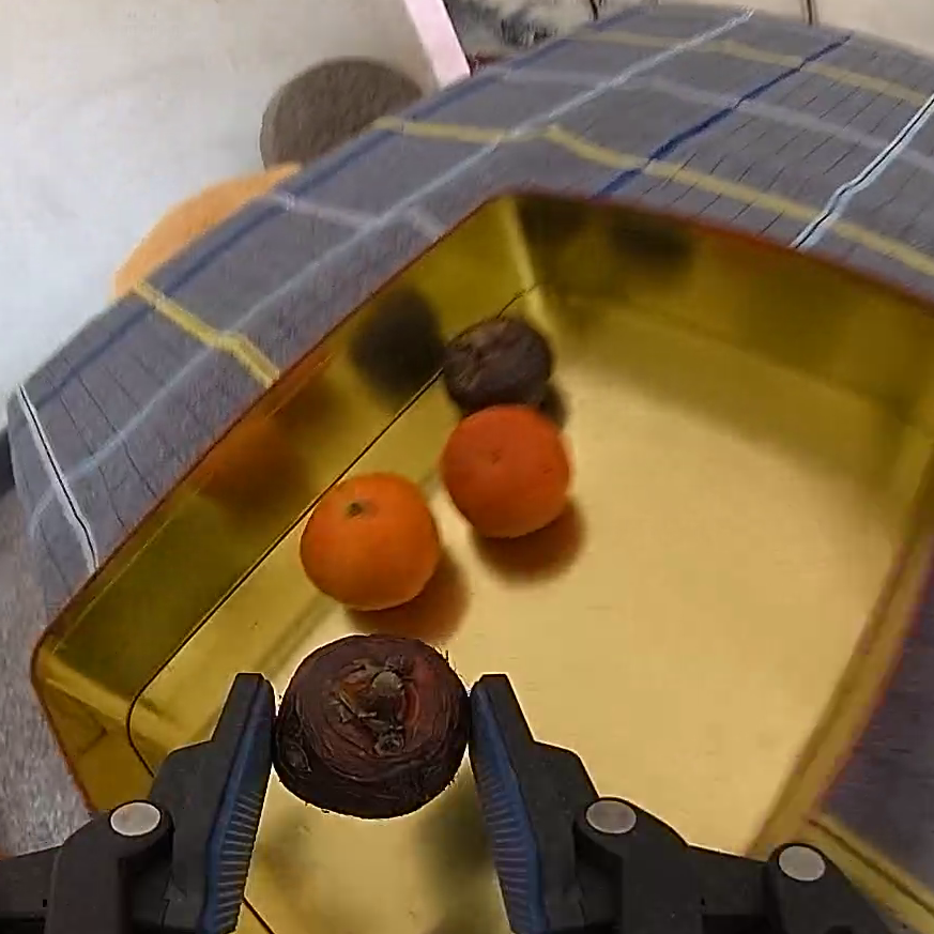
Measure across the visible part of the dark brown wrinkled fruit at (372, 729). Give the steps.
Physical span ≈ 3.3 cm
Edge pixels: (361, 818), (384, 635)
Span in pixels = sqrt((384 - 361)^2 + (818 - 635)^2) = 184 px
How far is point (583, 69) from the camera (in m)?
0.383
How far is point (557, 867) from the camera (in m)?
0.066
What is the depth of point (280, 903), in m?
0.154
